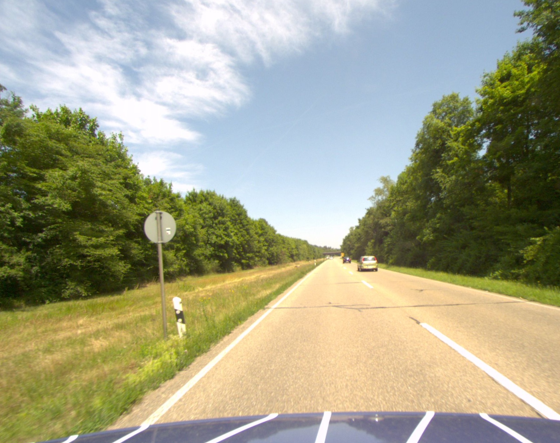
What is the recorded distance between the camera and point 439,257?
24.0 m

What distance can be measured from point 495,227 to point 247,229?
49.0 metres

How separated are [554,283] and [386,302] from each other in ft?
25.7

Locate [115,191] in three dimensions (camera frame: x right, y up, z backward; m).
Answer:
(-11.56, 1.97, -24.63)

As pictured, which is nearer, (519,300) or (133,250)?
(519,300)

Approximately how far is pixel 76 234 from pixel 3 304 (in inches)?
189

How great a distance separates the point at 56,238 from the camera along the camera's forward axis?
2311 centimetres

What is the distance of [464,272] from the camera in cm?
1900

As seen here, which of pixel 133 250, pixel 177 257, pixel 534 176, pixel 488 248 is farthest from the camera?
pixel 177 257

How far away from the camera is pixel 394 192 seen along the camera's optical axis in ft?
122

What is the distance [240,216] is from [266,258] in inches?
856

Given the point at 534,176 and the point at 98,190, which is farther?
the point at 98,190

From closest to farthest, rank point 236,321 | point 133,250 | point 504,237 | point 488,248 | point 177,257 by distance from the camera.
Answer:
point 236,321
point 504,237
point 488,248
point 133,250
point 177,257

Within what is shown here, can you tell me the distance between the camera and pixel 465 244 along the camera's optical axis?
20789 mm

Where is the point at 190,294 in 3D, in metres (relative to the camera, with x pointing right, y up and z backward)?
(-5.39, -4.58, -19.55)

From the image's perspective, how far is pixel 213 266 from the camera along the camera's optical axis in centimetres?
4746

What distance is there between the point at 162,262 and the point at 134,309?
19394 millimetres

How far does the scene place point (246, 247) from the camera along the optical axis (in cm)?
6162

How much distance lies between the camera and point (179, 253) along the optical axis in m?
37.4

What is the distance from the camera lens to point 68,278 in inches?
975

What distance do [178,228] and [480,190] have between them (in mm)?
32209

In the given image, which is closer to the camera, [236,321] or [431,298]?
[236,321]

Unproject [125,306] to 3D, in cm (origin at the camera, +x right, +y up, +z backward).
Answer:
(-693, -398, -1487)
